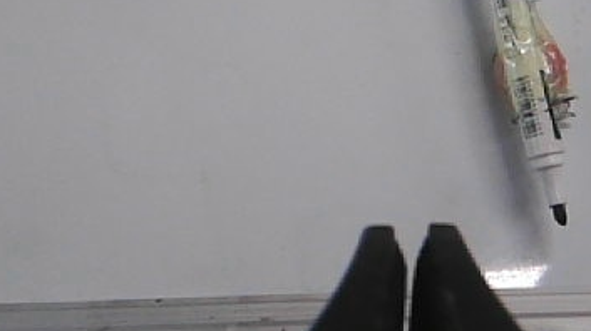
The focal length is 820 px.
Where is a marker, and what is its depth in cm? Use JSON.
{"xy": [533, 71], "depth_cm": 31.7}
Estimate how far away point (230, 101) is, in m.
0.336
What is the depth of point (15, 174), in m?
0.325
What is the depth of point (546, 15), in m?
0.350
